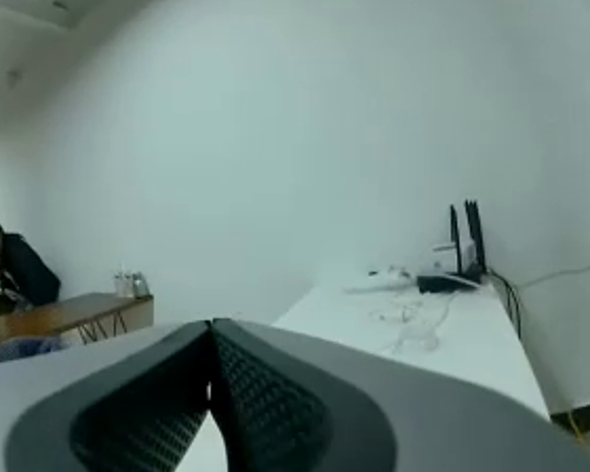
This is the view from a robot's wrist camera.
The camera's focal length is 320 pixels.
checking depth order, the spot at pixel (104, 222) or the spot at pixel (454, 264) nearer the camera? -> The spot at pixel (454, 264).
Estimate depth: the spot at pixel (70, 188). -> 1.79 m.
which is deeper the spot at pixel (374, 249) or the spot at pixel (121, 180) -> The spot at pixel (121, 180).
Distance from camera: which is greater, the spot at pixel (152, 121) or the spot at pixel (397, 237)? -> The spot at pixel (152, 121).
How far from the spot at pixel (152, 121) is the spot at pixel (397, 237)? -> 1.29 m.
